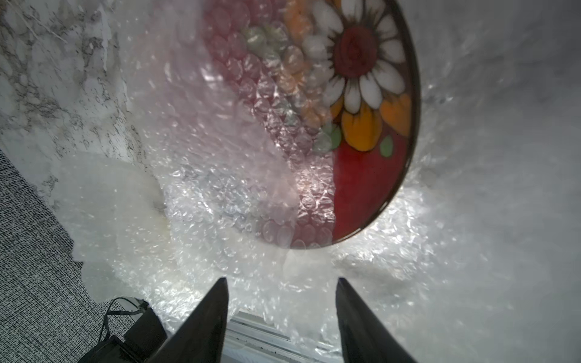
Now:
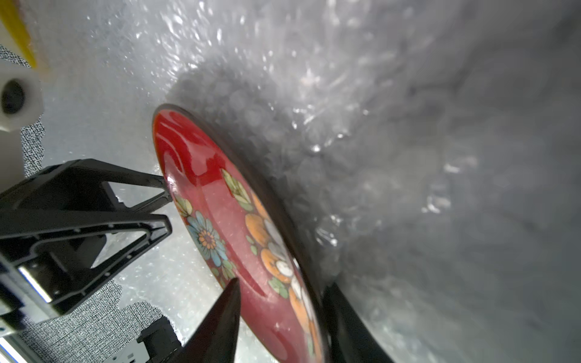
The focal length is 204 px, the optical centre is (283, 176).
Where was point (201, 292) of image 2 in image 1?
[167, 233]
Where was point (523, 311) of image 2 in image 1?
out of view
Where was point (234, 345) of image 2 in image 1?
on the gripper
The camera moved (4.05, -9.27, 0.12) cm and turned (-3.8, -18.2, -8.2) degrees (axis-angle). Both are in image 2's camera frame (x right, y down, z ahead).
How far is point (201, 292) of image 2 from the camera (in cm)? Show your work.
Match in image 1: (167, 233)
Lens distortion: small, but non-square pixels can throw off triangulation
Depth by eye: about 22.4 cm
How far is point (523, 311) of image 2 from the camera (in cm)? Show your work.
Match in image 1: out of view, so can't triangulate
Depth by eye: about 4.6 cm
